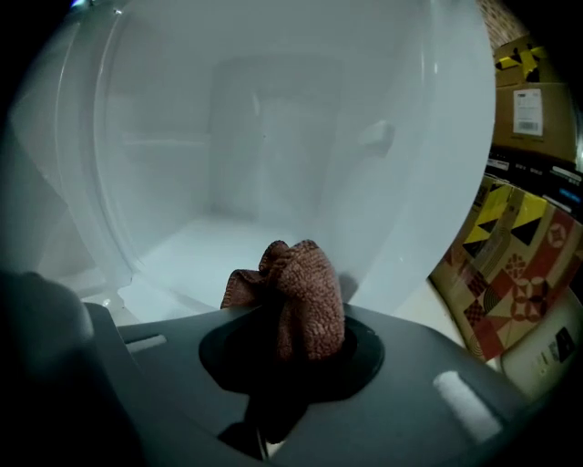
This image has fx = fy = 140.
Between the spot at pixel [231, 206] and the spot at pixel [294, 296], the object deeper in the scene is the spot at pixel [231, 206].
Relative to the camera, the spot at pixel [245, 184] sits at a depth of 22.1 centimetres.
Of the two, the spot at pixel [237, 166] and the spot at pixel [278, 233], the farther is the spot at pixel [278, 233].
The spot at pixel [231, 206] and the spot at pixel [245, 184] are 5.0 centimetres apart.
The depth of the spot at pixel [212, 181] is 21.7 centimetres.
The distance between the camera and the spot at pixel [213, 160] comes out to 20.0 centimetres.
